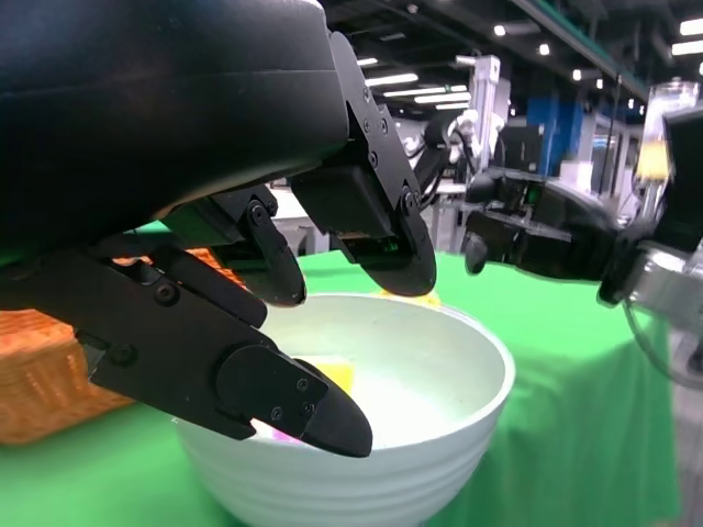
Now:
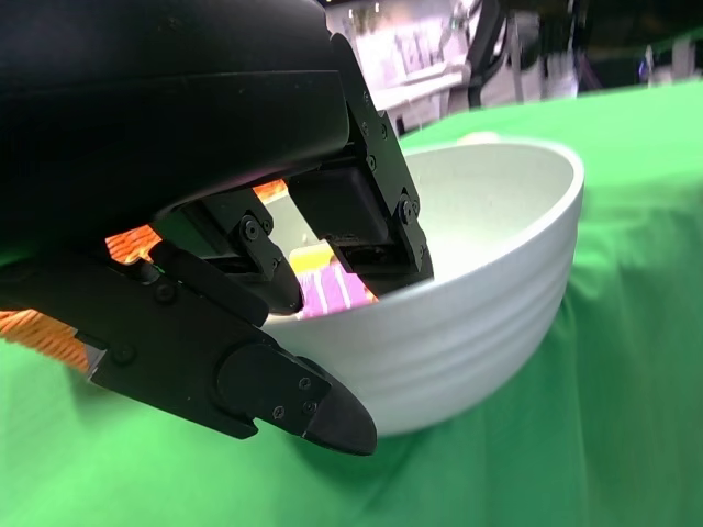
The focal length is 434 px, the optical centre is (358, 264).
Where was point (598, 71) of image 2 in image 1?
hidden
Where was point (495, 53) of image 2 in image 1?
[427, 192]
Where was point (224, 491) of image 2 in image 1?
out of view
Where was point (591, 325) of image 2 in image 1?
[483, 473]
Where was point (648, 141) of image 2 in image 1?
[538, 321]
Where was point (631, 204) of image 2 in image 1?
[521, 375]
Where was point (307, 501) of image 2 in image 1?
out of view
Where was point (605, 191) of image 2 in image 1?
hidden
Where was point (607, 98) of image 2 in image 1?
[512, 271]
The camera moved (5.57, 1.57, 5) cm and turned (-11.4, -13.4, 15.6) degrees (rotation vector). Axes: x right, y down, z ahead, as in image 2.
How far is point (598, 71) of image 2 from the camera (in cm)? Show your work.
Same point in image 1: hidden, so can't triangulate
Estimated depth: about 248.7 cm
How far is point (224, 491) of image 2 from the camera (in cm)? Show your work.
Same point in image 1: out of view, so can't triangulate
Estimated depth: about 20.9 cm
